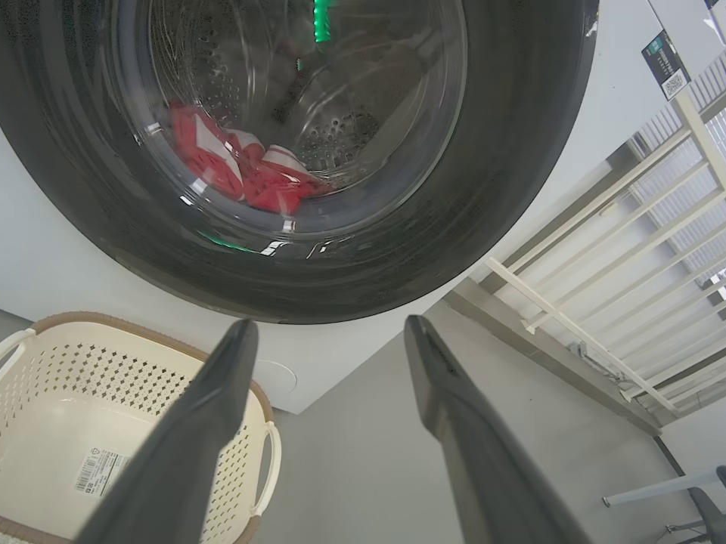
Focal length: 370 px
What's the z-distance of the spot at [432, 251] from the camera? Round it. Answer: roughly 0.4 meters
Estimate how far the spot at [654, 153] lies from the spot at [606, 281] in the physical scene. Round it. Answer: roughly 0.6 meters
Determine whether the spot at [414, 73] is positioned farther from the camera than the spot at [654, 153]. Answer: no
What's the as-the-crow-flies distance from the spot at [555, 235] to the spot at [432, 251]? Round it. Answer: roughly 1.4 meters
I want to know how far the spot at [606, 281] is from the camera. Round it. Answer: roughly 1.7 meters
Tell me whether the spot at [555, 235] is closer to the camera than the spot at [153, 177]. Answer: no
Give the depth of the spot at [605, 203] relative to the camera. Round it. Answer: roughly 1.5 meters
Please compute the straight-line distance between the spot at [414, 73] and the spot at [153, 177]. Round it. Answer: roughly 0.3 meters
